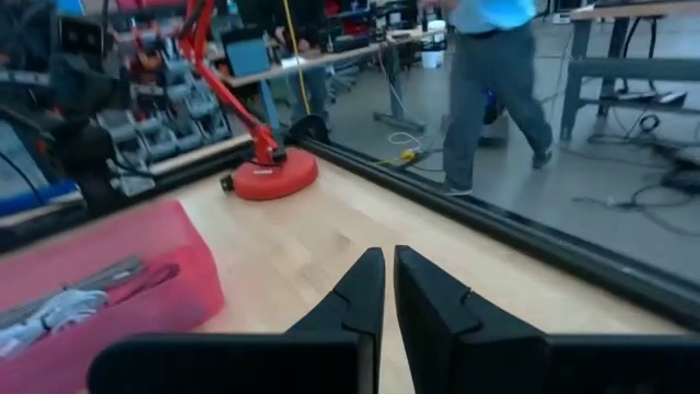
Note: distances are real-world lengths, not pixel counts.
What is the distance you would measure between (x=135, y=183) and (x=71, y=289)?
11.06 inches

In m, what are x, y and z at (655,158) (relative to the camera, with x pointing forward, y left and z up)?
(2.085, -1.828, 0.243)

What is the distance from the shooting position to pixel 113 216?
23.50 inches

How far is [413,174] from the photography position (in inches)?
94.41

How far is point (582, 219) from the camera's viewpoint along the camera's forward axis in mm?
1716

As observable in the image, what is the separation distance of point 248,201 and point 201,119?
6.084 feet

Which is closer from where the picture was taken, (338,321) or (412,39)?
(338,321)

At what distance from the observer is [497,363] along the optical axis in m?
0.044

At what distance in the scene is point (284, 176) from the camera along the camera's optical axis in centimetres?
57.4

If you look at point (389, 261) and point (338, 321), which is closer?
point (338, 321)

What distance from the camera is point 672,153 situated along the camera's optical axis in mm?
2068

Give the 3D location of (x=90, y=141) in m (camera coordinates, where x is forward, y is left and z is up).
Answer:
(0.558, 0.419, 0.091)

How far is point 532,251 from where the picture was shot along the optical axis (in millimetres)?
364

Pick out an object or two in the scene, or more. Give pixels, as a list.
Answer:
- person (493, 76)

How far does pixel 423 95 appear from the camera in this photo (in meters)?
3.893

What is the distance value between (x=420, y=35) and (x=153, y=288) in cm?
300.1

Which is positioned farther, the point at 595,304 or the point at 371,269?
the point at 595,304

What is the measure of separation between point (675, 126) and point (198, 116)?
3.140 m
